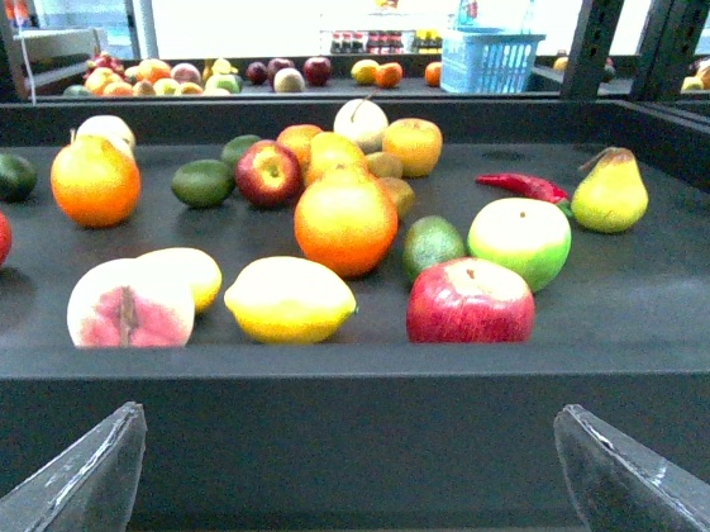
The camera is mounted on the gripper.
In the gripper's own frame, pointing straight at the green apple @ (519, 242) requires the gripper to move down.
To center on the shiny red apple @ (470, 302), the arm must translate right.
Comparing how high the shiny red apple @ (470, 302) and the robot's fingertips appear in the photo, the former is higher.
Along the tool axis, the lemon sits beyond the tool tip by 21.3 centimeters.
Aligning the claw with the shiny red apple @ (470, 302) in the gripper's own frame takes 9.0 centimeters right and 7.7 centimeters down.
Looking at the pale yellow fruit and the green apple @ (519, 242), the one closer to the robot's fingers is the pale yellow fruit.
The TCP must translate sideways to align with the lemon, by 1.9 centimeters left.
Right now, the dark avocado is 35.3 centimeters from the gripper tips.
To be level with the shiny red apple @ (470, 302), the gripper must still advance 18.8 centimeters.
